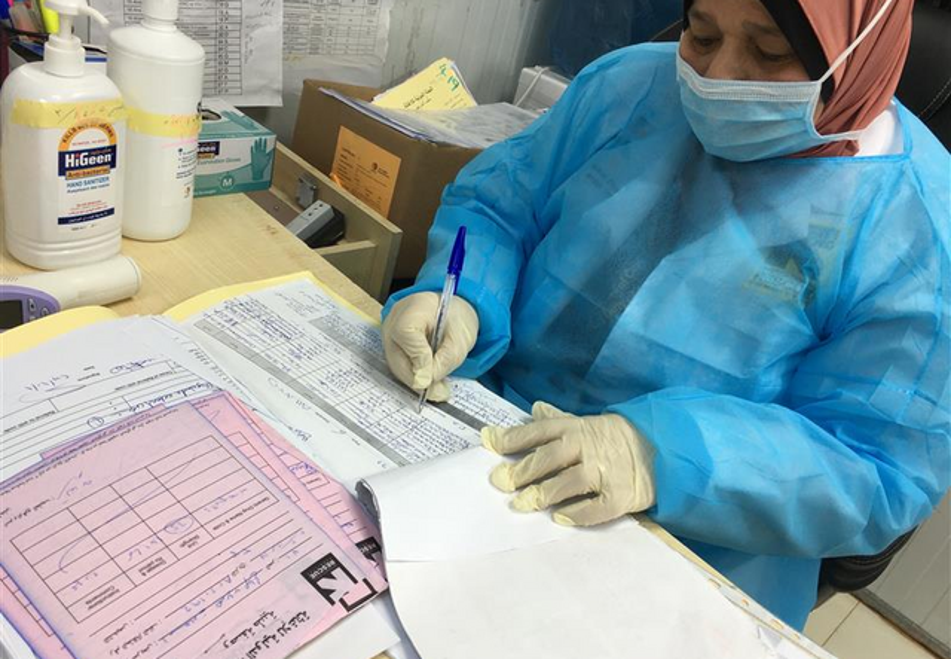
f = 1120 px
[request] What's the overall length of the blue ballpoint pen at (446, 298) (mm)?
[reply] roughly 139 millimetres
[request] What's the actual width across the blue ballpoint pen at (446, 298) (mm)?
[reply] roughly 8 millimetres
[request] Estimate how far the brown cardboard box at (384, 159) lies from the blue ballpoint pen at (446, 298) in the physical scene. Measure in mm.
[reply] roughly 400 millimetres
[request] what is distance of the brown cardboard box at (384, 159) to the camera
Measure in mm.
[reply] roughly 1179 millimetres
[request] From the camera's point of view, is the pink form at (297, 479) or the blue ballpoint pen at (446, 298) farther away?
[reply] the blue ballpoint pen
